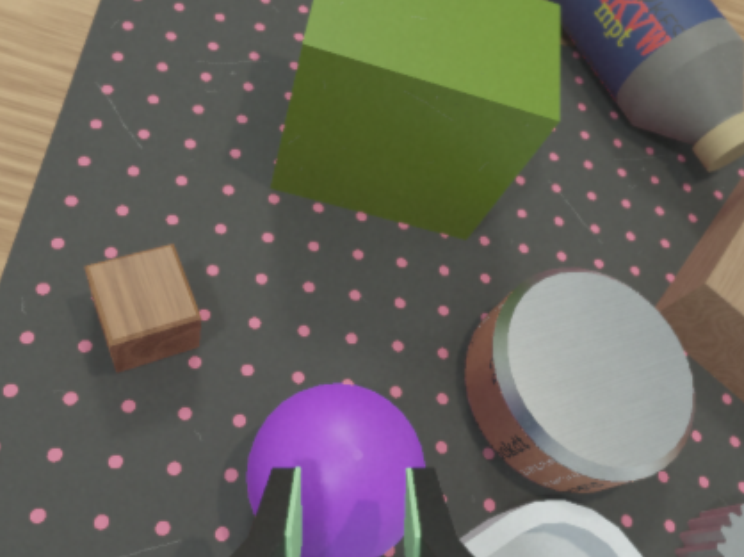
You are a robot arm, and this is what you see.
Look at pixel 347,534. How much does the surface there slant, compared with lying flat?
48°
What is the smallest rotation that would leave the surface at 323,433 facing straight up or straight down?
24°
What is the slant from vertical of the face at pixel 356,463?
83°
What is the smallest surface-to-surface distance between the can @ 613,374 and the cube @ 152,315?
10.5 cm
